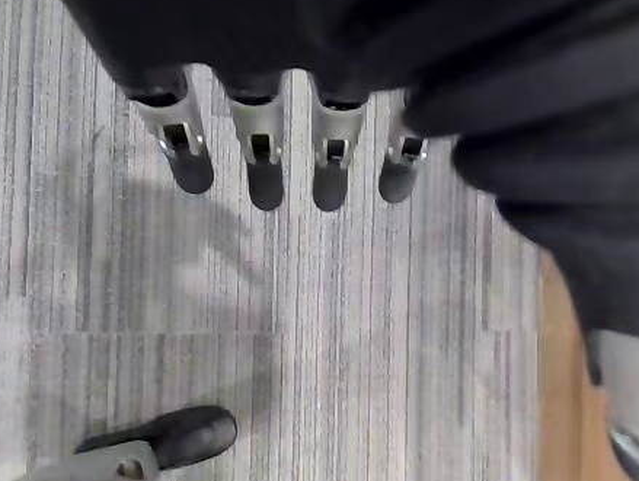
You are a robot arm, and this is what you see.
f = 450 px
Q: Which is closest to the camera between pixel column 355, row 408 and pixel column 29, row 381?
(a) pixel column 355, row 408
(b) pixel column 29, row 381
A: (b)
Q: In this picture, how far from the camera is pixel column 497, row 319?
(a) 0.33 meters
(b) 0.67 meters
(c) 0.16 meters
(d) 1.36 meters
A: (b)
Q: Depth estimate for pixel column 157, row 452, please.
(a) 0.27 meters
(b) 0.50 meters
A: (b)
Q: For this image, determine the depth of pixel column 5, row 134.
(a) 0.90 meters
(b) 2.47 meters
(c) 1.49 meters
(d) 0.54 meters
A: (d)
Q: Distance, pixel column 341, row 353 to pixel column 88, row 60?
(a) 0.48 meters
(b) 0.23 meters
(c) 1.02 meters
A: (a)
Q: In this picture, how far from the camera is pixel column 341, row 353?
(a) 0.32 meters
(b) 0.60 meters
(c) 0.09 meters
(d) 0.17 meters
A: (b)
